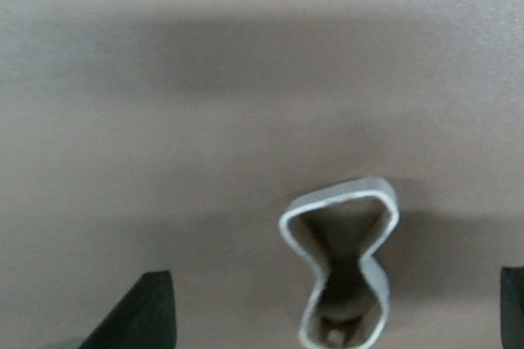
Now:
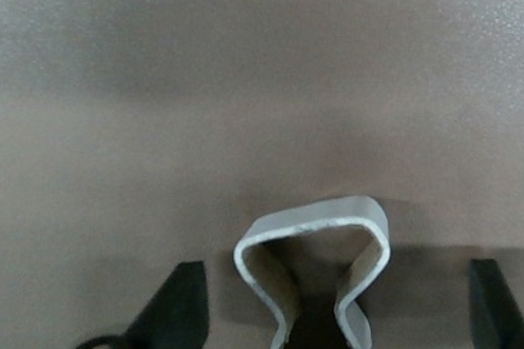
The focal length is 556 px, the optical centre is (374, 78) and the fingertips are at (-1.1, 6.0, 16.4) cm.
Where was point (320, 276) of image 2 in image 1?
[346, 235]
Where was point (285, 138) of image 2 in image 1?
[310, 134]
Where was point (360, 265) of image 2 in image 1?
[375, 226]
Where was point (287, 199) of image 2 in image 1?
[312, 181]
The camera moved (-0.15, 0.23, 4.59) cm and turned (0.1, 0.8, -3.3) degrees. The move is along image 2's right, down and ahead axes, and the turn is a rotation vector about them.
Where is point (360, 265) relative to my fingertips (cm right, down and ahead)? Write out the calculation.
In image 1: (375, 226)
Lens distortion: small
Corrected for the turn = (375, 226) rotated by (-0.1, -0.8, 3.3) degrees = (359, 227)
Disparity in y = 227 − 265 = -38 px
Pixels from centre = 227 − 78 = 149 px
Depth = (focal length × move down − pixels from centre × move ahead) / disparity = (556 × 0.23 − 149 × 4.59) / (-38) = (127.88 − 683.91) / (-38) = -556.03 / (-38) = 14.6 cm
Right of the camera = (x − centre x) × depth / focal length = (360 − 374) × 14.6 / 556 = -0.4 cm
Down from the camera = (y − centre y) × depth / focal length = (265 − 78) × 14.6 / 556 = 4.9 cm
Offset = (right, down, depth) − fingertips = (-0.4, 4.9, 14.6) − (-1.1, 6.0, 16.4) = (0.7, -1.1, -1.8) cm
Would closing now pinch that exact spot? maybe
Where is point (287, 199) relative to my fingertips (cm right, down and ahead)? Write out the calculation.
In image 1: (312, 181)
Lens distortion: small
Corrected for the turn = (312, 181) rotated by (-0.1, -0.8, 3.3) degrees = (298, 178)
Disparity in y = 178 − 199 = -21 px
Pixels from centre = 178 − 78 = 100 px
Depth = (focal length × move down − pixels from centre × move ahead) / disparity = (556 × 0.23 − 100 × 4.59) / (-21) = (127.88 − 459) / (-21) = -331.12 / (-21) = 15.8 cm
Right of the camera = (x − centre x) × depth / focal length = (287 − 374) × 15.8 / 556 = -2.5 cm
Down from the camera = (y − centre y) × depth / focal length = (199 − 78) × 15.8 / 556 = 3.4 cm
Offset = (right, down, depth) − fingertips = (-2.5, 3.4, 15.8) − (-1.1, 6.0, 16.4) = (-1.4, -2.6, -0.6) cm
Would closing now pinch that exact spot? no
